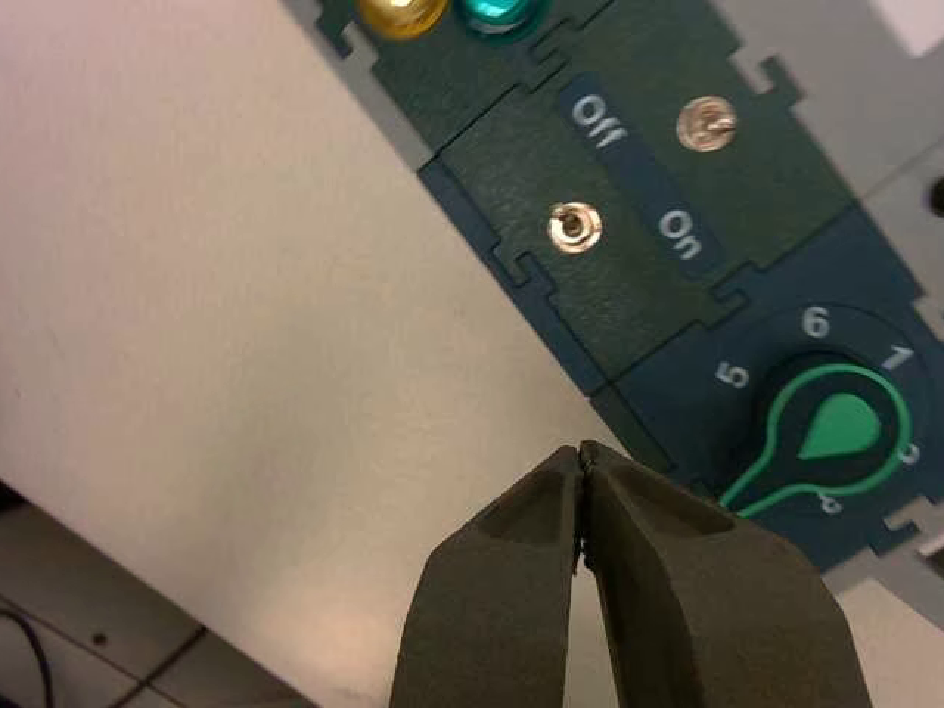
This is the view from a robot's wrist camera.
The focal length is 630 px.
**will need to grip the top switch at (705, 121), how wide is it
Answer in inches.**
roughly 0.7 inches

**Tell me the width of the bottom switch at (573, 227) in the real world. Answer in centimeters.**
roughly 1.8 centimeters

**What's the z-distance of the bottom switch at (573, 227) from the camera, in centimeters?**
roughly 21.2 centimeters

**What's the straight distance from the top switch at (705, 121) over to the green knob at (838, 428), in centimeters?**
roughly 10.5 centimeters

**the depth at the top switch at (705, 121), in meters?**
roughly 0.201 meters

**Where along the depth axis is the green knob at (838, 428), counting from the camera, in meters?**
roughly 0.189 meters

